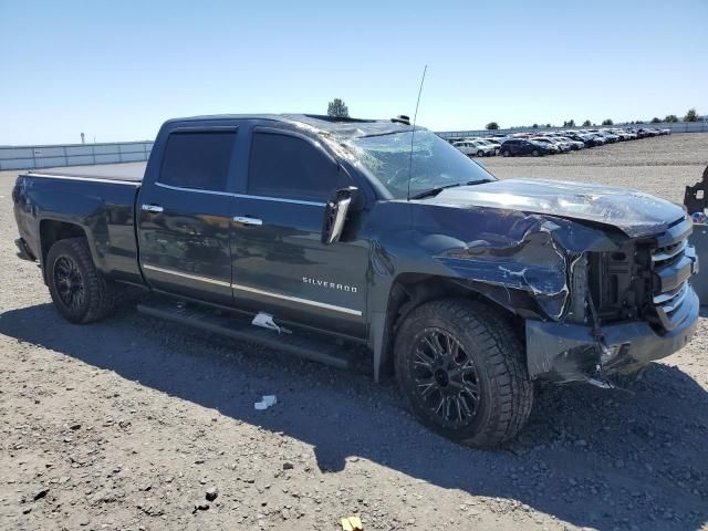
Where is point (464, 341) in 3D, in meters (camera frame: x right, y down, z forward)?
(0.63, 0.44, 3.39)

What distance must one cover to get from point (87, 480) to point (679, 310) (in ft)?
11.7

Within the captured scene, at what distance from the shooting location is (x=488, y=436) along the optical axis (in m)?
3.41

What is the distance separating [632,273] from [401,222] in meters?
1.33

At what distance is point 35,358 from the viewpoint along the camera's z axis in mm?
5137

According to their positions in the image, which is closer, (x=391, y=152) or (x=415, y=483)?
(x=415, y=483)

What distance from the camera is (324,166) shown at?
13.2 ft

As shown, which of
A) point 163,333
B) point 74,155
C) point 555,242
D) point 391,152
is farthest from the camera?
point 74,155

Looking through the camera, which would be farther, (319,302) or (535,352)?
(319,302)

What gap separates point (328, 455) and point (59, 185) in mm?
4090

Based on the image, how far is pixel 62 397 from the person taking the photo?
4359mm

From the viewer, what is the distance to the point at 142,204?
5062 mm

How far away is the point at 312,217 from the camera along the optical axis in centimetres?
399

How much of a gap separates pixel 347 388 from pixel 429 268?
4.61 ft

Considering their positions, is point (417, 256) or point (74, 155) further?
point (74, 155)

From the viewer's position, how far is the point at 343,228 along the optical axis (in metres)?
3.75

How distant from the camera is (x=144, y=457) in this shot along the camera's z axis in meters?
3.51

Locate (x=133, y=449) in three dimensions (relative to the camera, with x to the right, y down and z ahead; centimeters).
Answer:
(-135, 113, 361)

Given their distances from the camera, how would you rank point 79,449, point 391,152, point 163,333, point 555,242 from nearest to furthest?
point 555,242 → point 79,449 → point 391,152 → point 163,333

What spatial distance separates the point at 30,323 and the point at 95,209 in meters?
1.59

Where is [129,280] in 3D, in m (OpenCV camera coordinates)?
(-2.08, 0.14, 5.48)

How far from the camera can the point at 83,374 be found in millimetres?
4766

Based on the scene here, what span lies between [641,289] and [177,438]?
293cm
